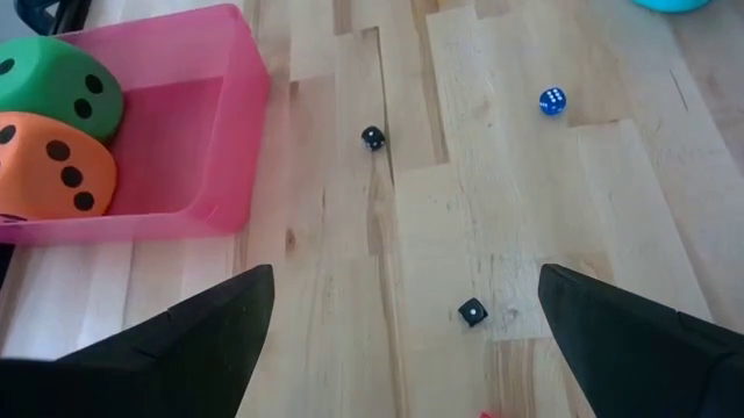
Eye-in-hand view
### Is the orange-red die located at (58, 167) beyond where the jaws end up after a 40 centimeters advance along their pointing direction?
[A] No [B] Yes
[A] No

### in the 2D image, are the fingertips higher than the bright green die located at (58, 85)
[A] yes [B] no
[B] no

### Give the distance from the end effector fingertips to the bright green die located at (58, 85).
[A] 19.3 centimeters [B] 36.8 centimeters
[B] 36.8 centimeters

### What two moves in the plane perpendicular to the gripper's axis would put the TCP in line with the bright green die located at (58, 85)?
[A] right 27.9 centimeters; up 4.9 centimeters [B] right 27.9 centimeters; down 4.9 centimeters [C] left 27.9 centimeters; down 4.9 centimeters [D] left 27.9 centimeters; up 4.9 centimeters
[D] left 27.9 centimeters; up 4.9 centimeters

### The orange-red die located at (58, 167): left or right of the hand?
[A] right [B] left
[B] left

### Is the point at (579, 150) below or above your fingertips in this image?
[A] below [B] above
[B] above

